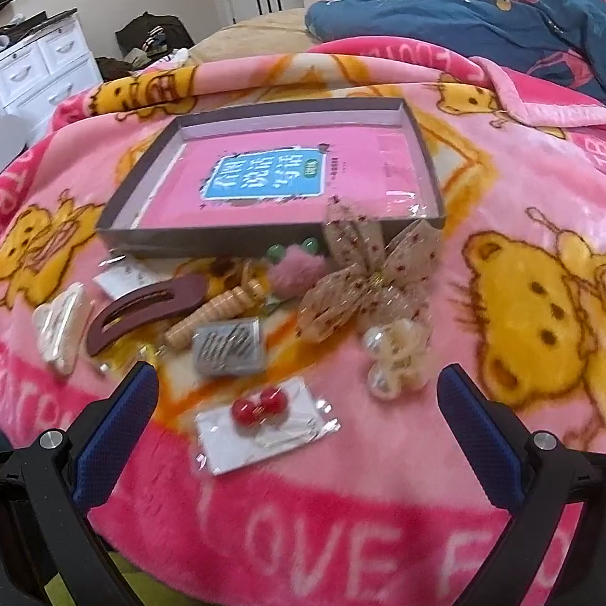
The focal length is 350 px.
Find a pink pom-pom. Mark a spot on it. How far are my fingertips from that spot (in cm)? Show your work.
Where the fingertips would meet: at (301, 366), depth: about 12.9 cm
Pink pom-pom: at (299, 271), depth: about 22.9 cm
Ahead = object depth - fingertip depth = 22.9 - 12.9 = 10.0 cm
Right of the fingertips: about 0.0 cm
Down from the fingertips: about -3.7 cm
Total distance = sqrt(ahead^2 + right^2 + down^2) = sqrt(10.0^2 + 0.0^2 + (-3.7)^2) = 10.7 cm
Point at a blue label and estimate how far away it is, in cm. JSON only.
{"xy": [280, 172], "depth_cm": 34.8}
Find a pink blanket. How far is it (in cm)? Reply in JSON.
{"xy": [576, 299], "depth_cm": 20.1}
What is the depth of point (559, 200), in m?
0.270
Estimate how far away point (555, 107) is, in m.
0.363
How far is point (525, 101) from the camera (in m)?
0.381
